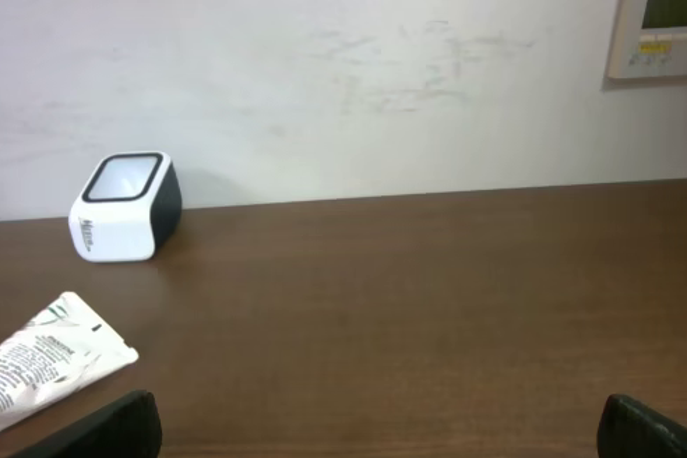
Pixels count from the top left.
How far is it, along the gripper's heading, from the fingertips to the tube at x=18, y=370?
0.17 meters.
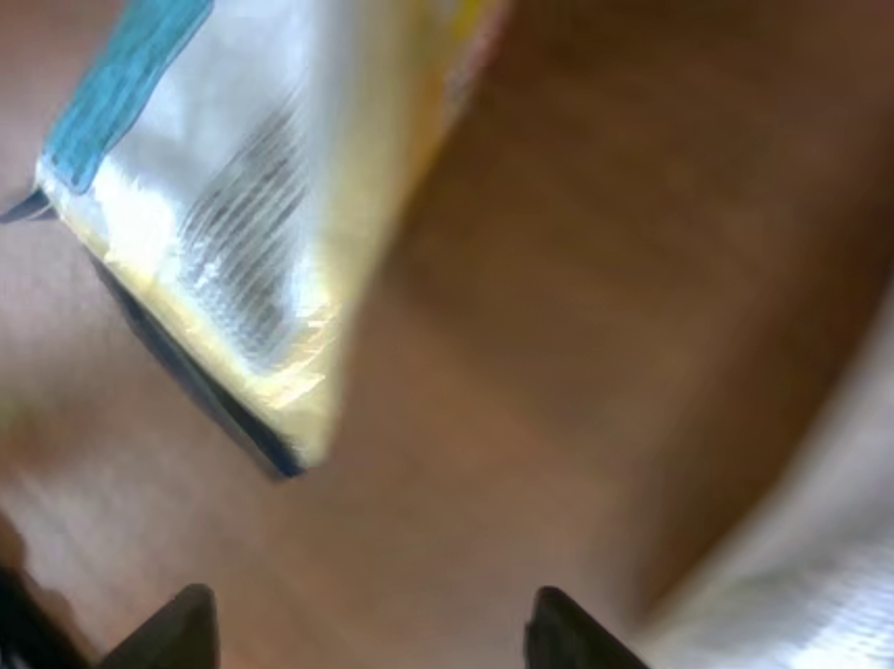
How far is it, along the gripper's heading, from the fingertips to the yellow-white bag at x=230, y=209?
0.09 meters.
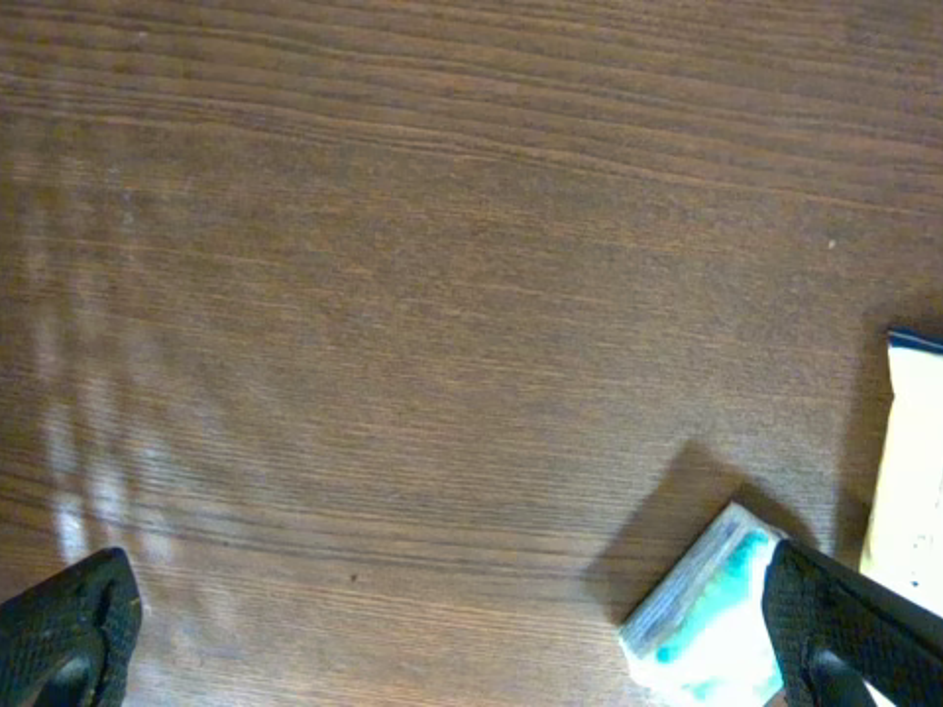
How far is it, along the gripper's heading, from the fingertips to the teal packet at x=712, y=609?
0.10 meters.
